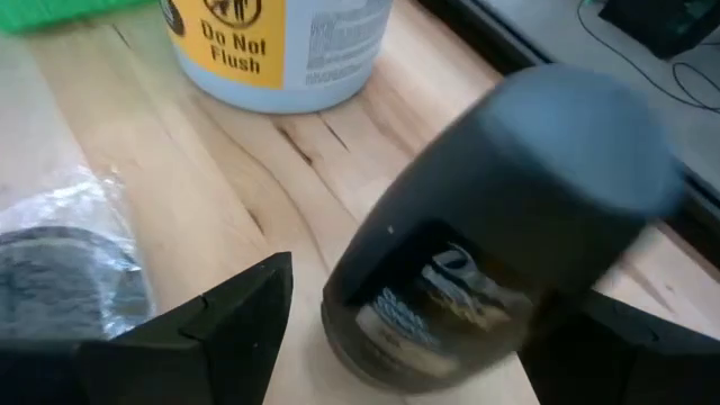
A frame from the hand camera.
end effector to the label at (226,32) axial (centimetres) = 5.9
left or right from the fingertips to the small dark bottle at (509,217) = right
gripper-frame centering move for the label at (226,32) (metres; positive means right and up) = [-0.062, 0.069]
